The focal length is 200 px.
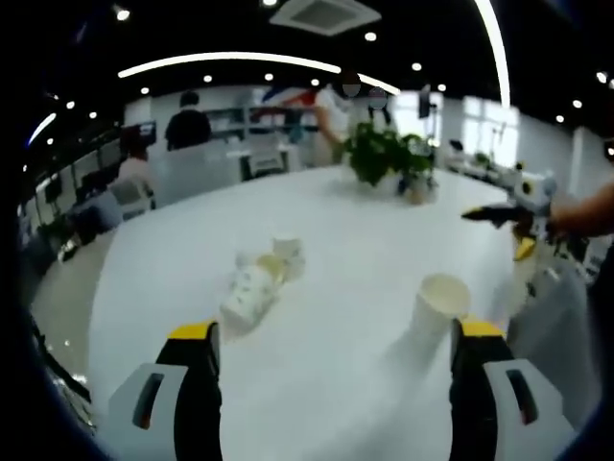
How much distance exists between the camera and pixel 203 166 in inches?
34.40

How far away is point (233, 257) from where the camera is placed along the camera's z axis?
0.432m

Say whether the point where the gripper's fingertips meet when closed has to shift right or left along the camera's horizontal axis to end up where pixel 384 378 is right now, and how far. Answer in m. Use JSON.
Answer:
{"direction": "right", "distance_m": 0.075}

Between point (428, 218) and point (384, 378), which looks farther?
point (428, 218)

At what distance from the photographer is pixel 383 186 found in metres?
0.792

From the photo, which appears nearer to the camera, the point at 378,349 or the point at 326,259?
the point at 378,349

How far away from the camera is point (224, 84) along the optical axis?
347.0cm

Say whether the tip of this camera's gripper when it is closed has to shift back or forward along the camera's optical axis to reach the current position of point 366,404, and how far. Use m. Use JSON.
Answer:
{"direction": "forward", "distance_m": 0.053}

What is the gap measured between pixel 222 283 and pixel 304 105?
609.8cm

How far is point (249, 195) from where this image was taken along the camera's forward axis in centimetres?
83.0

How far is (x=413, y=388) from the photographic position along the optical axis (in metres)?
0.189

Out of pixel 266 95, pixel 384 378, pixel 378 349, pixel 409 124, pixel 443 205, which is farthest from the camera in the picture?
pixel 409 124

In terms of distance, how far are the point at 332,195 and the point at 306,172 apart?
0.485 m

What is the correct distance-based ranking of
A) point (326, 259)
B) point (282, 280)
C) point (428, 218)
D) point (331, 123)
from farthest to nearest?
point (331, 123) → point (428, 218) → point (326, 259) → point (282, 280)

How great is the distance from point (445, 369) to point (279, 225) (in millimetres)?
527

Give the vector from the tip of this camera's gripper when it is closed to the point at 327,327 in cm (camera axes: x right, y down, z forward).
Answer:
(0.3, 8.6, 16.2)

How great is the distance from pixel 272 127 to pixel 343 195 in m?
5.062

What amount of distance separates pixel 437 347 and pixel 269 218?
558 mm

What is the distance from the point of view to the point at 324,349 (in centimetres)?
25.2

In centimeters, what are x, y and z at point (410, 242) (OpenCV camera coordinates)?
(21.6, 1.7, 50.6)

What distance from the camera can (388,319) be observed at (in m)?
0.296

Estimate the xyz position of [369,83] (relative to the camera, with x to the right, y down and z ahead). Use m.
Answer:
(1.110, -4.006, 4.191)

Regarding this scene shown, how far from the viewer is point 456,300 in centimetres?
21.4

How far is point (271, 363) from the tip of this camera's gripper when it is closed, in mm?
171

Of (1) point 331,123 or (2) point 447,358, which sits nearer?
(2) point 447,358

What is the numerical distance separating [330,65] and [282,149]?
2.412 meters

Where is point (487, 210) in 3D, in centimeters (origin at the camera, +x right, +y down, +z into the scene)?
(30.5, -4.8, 30.0)
